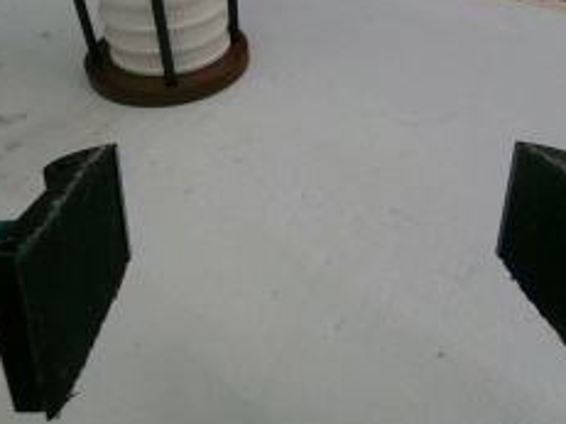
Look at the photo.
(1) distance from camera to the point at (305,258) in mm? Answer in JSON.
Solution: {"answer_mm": 226}
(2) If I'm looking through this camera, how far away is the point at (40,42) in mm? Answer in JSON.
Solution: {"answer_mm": 384}
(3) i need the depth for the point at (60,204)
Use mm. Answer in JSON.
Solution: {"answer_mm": 82}
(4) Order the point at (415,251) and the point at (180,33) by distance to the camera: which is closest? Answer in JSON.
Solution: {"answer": "point at (415,251)"}
